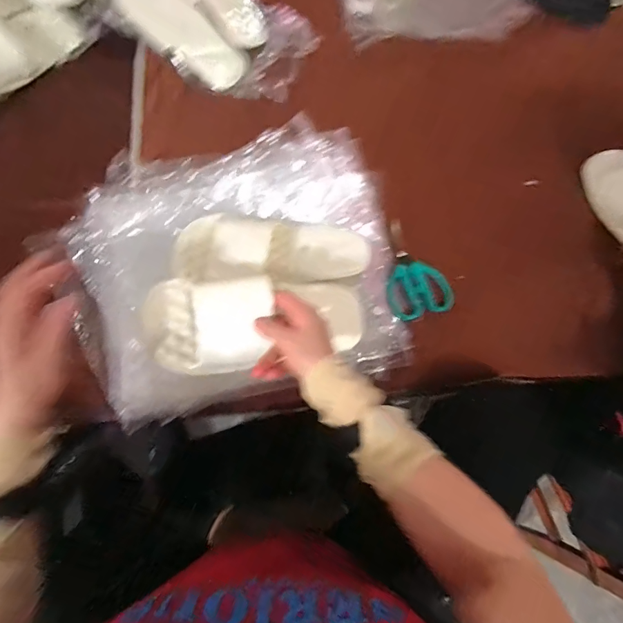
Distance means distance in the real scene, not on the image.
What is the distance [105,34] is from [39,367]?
0.62m

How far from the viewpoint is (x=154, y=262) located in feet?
1.85

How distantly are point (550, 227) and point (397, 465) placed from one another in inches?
18.86

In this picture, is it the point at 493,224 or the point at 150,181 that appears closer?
the point at 150,181

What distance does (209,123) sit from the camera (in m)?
0.69

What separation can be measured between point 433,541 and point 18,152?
849 mm

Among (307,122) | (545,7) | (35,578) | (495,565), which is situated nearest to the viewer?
(495,565)

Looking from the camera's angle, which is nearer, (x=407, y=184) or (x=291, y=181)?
(x=291, y=181)

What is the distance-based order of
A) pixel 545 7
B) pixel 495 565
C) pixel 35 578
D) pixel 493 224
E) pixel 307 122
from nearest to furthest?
pixel 495 565, pixel 35 578, pixel 307 122, pixel 493 224, pixel 545 7

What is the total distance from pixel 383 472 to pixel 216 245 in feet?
1.18

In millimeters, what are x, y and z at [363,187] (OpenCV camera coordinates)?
(76, -180, 581)

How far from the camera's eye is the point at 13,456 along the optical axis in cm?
33.3

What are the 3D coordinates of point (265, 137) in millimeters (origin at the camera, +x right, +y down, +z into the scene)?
(-67, -254, 585)

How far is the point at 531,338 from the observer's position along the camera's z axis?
2.058 ft

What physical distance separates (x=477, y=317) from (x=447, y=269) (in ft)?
0.32

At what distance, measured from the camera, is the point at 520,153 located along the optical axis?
659 mm

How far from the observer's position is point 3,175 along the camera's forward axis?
0.70 m

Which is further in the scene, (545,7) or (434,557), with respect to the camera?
(545,7)

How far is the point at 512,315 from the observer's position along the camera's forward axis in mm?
646

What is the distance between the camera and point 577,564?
93.2cm

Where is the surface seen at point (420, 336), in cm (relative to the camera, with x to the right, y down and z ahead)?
(19.1, 4.4, 70.4)

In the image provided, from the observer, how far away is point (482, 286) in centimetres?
67.6

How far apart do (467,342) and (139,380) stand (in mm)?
512
